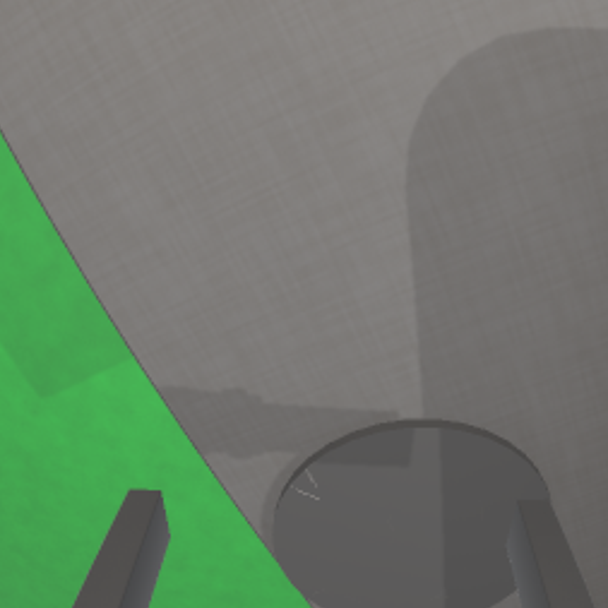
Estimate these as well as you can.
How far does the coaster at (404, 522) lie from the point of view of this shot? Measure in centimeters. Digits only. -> 17.2
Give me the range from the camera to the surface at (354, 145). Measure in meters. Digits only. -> 0.135
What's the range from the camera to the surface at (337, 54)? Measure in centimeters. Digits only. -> 12.7
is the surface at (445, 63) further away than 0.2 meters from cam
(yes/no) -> No.
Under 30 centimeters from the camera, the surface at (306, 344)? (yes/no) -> Yes.
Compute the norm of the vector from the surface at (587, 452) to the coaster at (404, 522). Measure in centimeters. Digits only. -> 5.8
